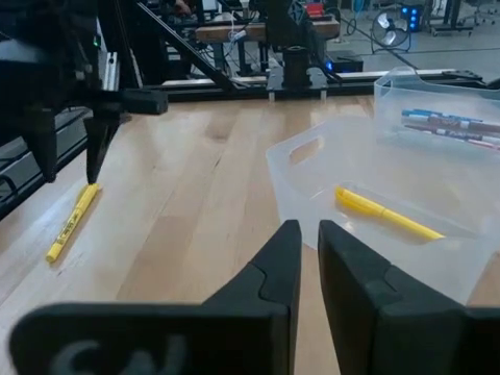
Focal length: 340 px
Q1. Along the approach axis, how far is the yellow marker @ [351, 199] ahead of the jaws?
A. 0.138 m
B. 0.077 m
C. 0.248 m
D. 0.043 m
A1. C

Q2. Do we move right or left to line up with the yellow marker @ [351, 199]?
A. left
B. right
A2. B

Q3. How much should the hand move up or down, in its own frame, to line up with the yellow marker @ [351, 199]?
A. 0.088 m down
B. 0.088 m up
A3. A

